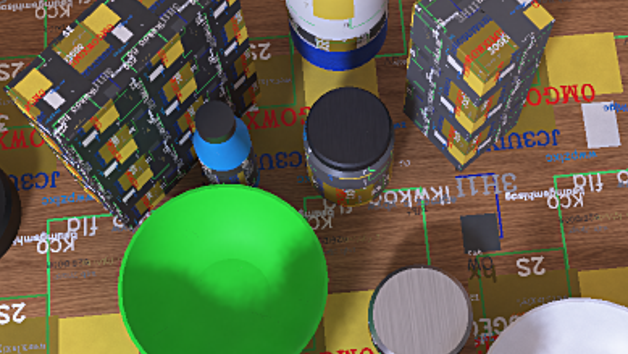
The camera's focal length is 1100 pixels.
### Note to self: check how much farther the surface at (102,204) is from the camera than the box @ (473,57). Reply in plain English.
Around 18.1 centimetres, I think.

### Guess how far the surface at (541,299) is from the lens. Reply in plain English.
The depth is 90.9 centimetres.

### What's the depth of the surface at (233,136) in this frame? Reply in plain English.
I'd estimate 84.1 centimetres.

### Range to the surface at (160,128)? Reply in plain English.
The depth is 84.7 centimetres.

